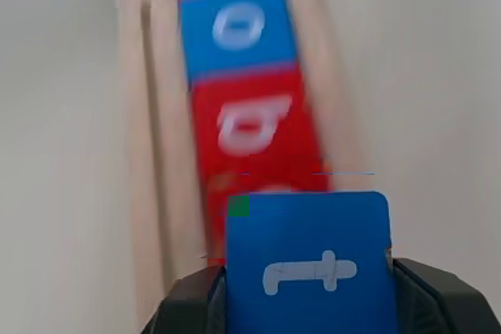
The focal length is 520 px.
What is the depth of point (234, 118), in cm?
13.2
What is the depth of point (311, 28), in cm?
15.1
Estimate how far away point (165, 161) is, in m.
0.131
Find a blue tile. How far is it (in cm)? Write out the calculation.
Pixel: (309, 275)
Edges: (227, 277), (392, 274)
Span in the image = √((392 − 227)² + (277 − 274)²) = 165 px
True span ≈ 3.0 cm
Depth = focal length × true span ÷ span in the image = 520 × 3.0 ÷ 165 = 9.5 cm
